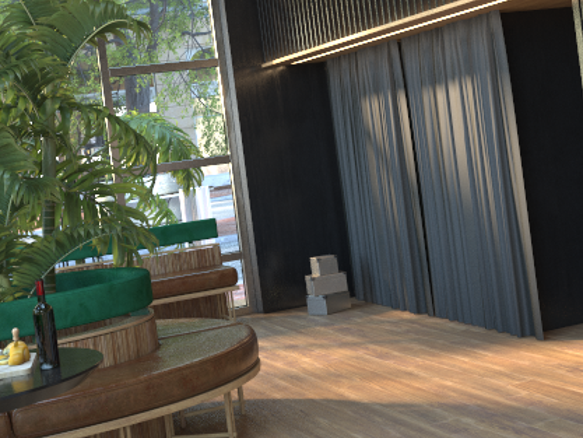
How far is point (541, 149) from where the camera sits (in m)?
7.73

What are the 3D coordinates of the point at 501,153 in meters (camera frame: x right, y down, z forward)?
(1.30, -0.40, 7.59)

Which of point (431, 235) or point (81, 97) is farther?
point (81, 97)

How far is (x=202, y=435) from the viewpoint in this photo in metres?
6.08

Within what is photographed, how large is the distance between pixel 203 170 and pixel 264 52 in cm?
110

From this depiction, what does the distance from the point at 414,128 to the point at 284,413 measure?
294cm

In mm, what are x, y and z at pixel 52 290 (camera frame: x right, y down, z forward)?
(-1224, 361, 6672)

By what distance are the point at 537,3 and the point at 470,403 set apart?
8.30ft

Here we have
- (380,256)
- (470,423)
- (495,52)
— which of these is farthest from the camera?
(380,256)

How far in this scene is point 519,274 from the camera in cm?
766

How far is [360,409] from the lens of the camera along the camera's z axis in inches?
252

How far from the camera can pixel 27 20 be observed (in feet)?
21.7

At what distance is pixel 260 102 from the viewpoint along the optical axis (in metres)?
10.4

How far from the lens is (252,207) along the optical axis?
10.4 metres

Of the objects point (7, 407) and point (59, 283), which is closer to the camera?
point (7, 407)

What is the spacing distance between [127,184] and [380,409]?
6.46ft

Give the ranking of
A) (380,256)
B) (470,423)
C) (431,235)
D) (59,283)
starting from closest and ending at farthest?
(470,423) < (59,283) < (431,235) < (380,256)

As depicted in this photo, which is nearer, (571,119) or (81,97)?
(571,119)

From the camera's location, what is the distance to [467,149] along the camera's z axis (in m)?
8.03

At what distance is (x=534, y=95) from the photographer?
7713 mm

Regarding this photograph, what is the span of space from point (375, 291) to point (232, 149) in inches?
67.9

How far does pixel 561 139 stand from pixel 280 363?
2287 millimetres

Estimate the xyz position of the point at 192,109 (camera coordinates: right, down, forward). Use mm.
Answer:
(-816, -911, 10445)
